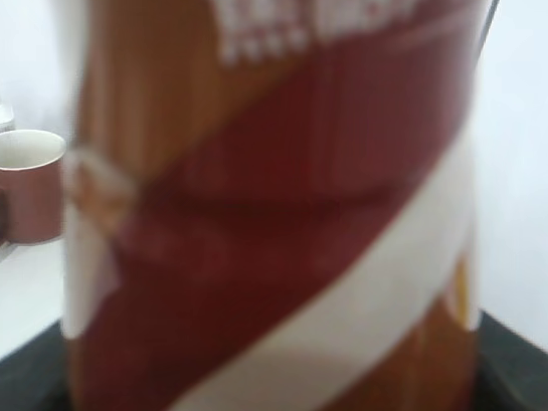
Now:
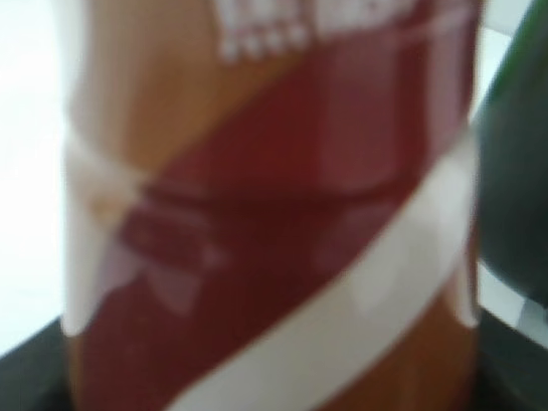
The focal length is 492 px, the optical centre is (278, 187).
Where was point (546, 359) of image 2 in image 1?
on the gripper
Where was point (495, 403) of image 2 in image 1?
on the gripper
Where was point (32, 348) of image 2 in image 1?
on the gripper
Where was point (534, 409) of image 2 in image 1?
on the gripper
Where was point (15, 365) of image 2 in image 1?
on the gripper
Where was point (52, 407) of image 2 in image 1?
on the gripper
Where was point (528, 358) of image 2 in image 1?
on the gripper
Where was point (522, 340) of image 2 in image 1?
on the gripper
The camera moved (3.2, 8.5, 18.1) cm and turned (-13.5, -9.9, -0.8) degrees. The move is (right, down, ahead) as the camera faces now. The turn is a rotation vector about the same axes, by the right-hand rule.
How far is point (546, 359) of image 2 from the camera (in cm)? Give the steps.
Match in image 1: it moves with the camera, so can't triangulate
Depth ≈ 7.5 cm
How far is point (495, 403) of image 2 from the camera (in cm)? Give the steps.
Match in image 1: it moves with the camera, so can't triangulate
Depth ≈ 6.6 cm
